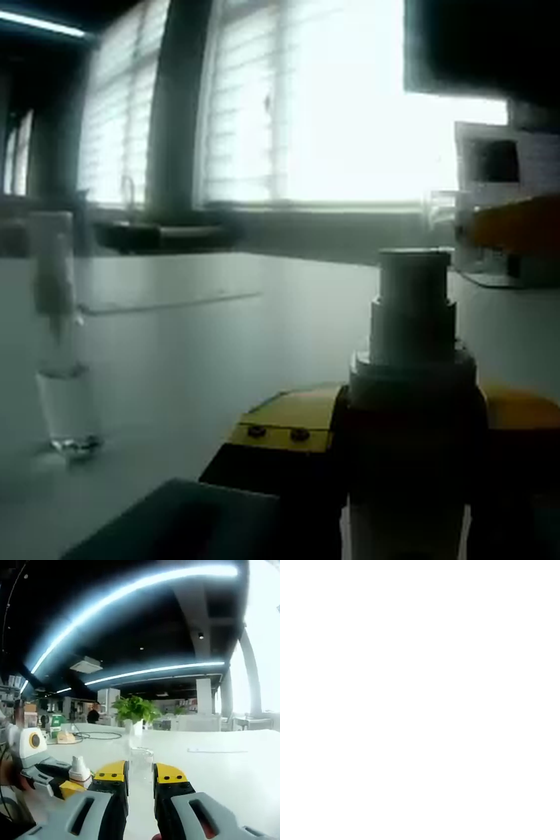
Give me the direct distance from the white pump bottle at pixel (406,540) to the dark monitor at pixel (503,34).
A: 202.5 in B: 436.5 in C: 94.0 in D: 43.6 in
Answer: D: 43.6 in
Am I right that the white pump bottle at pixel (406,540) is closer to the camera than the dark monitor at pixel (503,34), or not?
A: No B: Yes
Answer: B: Yes
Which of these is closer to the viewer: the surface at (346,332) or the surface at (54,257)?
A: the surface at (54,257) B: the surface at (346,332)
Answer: A: the surface at (54,257)
